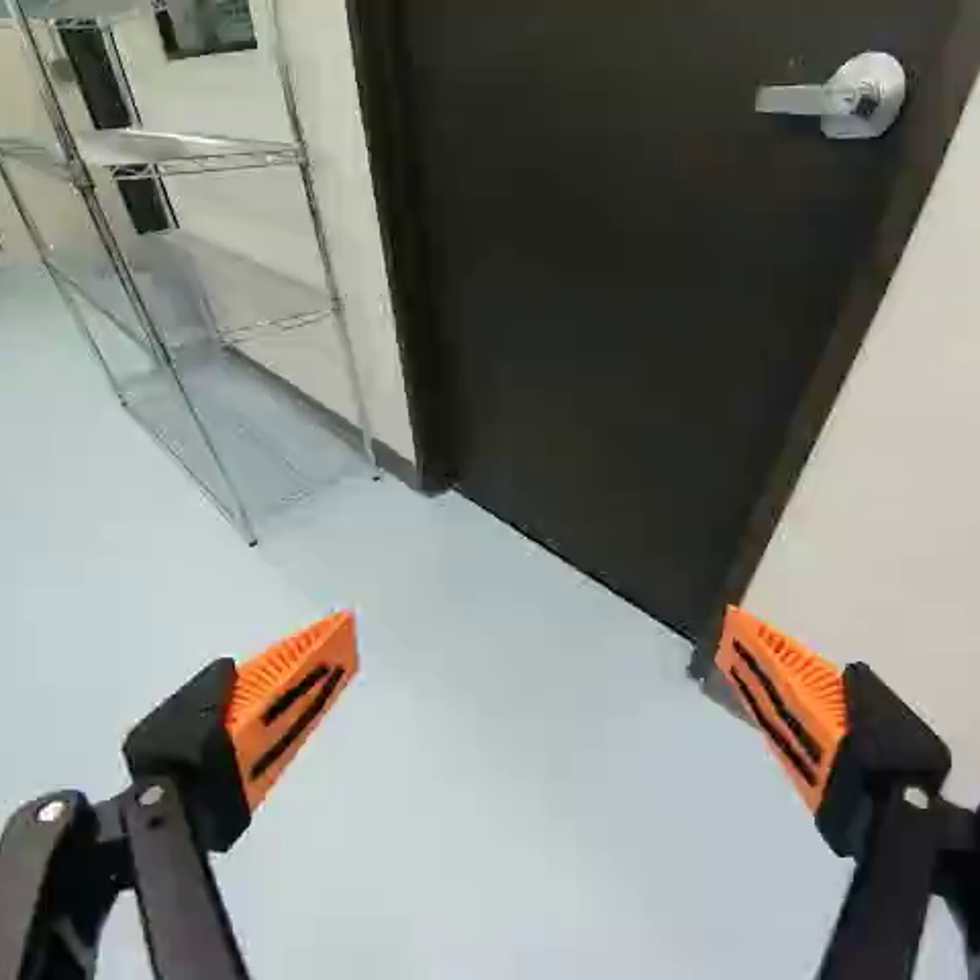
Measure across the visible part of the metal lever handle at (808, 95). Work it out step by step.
Real size ≈ 14.4 cm
Edges: (756, 95), (903, 95)
Apparent size = 903 - 756 = 147 px
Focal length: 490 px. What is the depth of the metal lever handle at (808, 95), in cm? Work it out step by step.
Depth = focal length · real size / apparent size = 490 · 14.4 / 147 = 48.0 cm
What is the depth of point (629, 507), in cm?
104.7
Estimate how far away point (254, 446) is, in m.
1.682
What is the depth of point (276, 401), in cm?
190.0
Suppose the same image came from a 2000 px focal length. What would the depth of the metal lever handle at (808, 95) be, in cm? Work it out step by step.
Depth = focal length · real size / apparent size = 2000 · 14.4 / 147 = 195.9 cm
